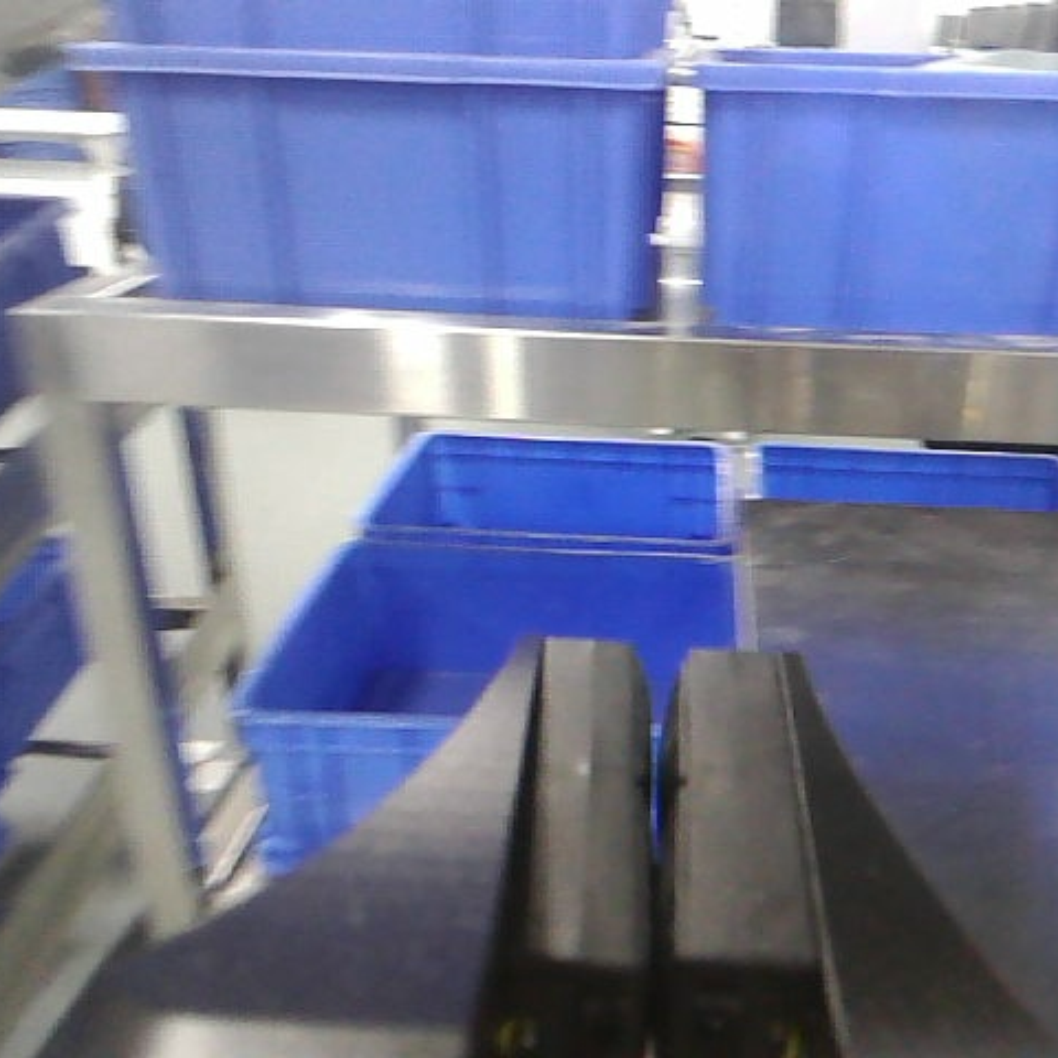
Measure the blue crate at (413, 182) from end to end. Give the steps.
Actual span ≈ 32.7 cm
Opposite edges: (140, 175), (660, 190)
Span in pixels = √((660 − 140)² + (190 − 175)²) = 520 px
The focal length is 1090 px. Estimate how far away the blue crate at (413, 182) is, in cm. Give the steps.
Distance from the camera = focal length × actual span / span in pixels = 1090 × 32.7 / 520 = 68.5 cm
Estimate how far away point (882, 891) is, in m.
0.080
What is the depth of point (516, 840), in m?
0.083
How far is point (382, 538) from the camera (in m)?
1.202
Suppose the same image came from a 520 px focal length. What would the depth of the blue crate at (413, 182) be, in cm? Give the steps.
Distance from the camera = focal length × actual span / span in pixels = 520 × 32.7 / 520 = 32.7 cm
